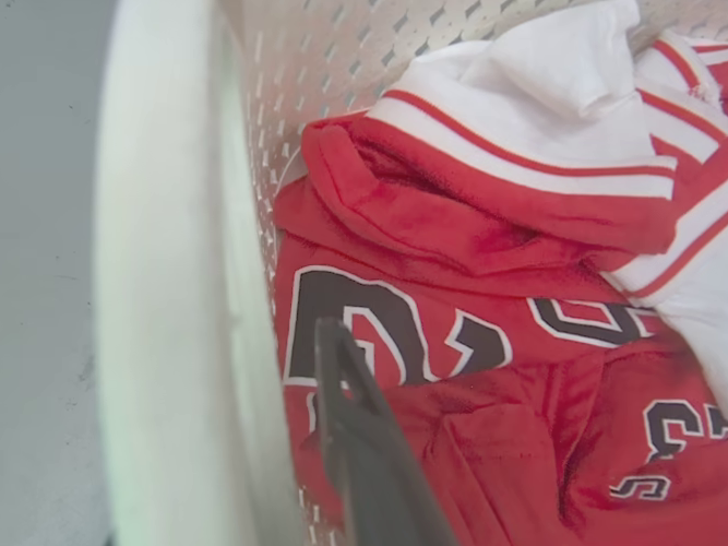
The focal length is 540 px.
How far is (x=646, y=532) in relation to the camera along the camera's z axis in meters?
0.23

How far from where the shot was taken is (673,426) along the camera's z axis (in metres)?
0.23

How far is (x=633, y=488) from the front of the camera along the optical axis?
0.23m

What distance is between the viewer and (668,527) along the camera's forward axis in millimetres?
230
